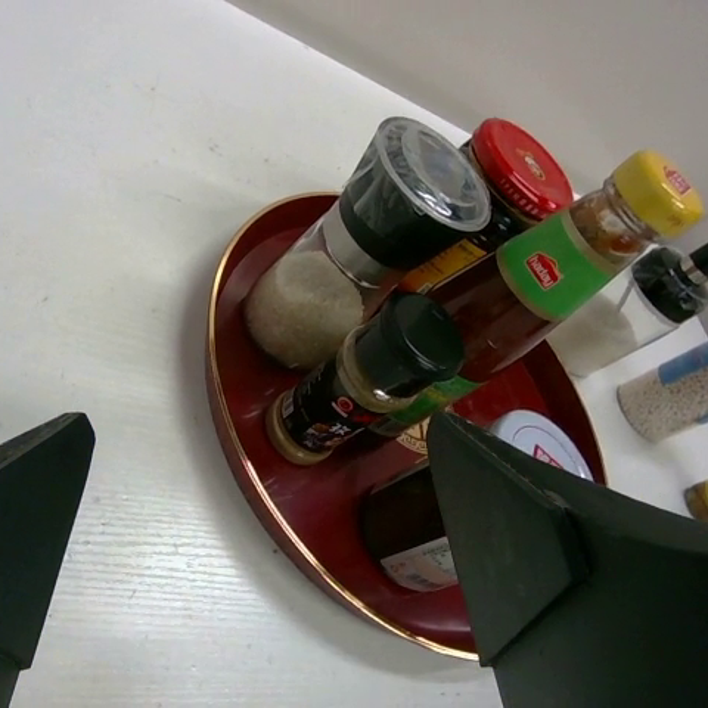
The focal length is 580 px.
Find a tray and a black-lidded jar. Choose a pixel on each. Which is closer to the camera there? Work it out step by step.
Tray: pixel (307, 505), depth ≈ 28.9 cm
Black-lidded jar: pixel (409, 350), depth ≈ 21.9 cm
Depths: 21.9 < 28.9
Answer: black-lidded jar
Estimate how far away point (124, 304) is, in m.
0.297
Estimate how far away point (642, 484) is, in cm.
46.2
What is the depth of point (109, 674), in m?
0.212
